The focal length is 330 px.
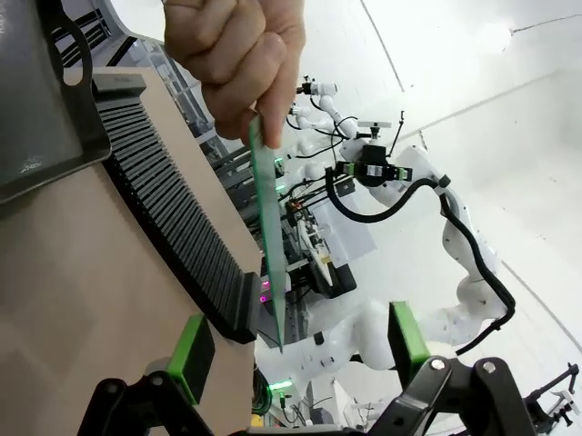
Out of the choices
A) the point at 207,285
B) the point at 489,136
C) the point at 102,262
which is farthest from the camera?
the point at 489,136

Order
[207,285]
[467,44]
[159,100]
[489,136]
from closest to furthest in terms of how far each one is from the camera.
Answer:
[207,285] < [159,100] < [467,44] < [489,136]

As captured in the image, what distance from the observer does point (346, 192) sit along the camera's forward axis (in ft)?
7.221

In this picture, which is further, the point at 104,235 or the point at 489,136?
the point at 489,136

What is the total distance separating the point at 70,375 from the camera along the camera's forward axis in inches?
8.59

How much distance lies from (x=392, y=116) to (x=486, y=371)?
171.35 inches

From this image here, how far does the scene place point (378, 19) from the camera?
136.11 inches

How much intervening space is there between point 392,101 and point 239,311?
403.9 centimetres

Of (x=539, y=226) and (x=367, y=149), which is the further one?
(x=539, y=226)

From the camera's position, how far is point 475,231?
770 mm

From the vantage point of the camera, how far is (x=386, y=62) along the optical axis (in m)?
3.704

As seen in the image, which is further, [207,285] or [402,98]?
[402,98]

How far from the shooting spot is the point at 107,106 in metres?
0.412

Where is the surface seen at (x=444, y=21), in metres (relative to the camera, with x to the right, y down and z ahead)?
(2.016, -2.655, 3.440)

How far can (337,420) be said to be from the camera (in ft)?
3.416

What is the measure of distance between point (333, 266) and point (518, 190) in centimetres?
328.4

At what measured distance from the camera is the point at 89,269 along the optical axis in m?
0.303

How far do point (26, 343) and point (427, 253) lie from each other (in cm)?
428.3

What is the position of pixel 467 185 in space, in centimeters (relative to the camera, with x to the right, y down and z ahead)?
(267.4, -56.1, 448.3)

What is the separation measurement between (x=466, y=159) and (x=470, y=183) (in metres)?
0.391

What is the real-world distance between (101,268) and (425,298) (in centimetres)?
364.5

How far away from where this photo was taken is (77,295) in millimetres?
271

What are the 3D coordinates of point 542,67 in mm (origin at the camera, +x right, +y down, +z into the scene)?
(3915, -2419, 3638)
